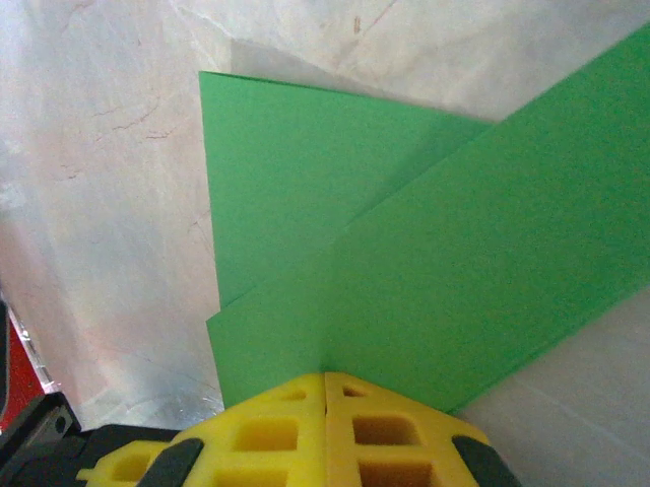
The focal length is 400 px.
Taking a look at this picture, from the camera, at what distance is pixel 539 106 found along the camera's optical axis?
0.153 feet

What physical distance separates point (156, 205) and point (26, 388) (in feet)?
1.13

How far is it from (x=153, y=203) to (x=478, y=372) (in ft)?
0.32

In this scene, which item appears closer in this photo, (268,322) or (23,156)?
(268,322)

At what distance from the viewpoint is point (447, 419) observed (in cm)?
6.7

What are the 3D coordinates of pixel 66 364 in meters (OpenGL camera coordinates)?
(-0.183, -0.087, -0.285)

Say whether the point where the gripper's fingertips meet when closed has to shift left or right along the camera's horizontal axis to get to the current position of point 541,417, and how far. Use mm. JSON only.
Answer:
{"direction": "right", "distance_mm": 33}

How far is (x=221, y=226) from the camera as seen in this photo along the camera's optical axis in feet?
0.32

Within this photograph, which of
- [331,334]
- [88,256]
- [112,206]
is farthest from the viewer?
[88,256]

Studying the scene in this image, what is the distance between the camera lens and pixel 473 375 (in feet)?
0.21

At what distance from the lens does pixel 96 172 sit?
0.14 m

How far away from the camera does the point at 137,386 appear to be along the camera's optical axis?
0.633 ft

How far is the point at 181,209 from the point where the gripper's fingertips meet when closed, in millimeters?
62

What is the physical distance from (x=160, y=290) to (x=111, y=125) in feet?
0.18

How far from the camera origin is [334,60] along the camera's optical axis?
0.206ft

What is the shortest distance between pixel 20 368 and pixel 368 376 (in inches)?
15.67

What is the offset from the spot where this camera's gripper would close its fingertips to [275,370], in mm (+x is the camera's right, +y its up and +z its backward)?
(-13, 2, -12)

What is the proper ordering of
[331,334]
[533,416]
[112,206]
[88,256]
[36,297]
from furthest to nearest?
[36,297]
[88,256]
[112,206]
[331,334]
[533,416]

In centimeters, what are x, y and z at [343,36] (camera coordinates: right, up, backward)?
(0.4, 3.2, -6.0)

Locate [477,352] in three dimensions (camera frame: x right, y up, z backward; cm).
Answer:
(2.5, -1.7, -6.3)

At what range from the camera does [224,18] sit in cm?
7.5

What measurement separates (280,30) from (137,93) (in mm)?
54

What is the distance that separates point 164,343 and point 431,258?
0.12 m

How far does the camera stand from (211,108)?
0.274 ft

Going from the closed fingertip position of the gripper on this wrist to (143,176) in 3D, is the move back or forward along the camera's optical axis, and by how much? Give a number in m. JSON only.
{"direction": "forward", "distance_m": 0.023}

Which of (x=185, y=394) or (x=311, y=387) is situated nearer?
(x=311, y=387)

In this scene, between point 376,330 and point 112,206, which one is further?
point 112,206
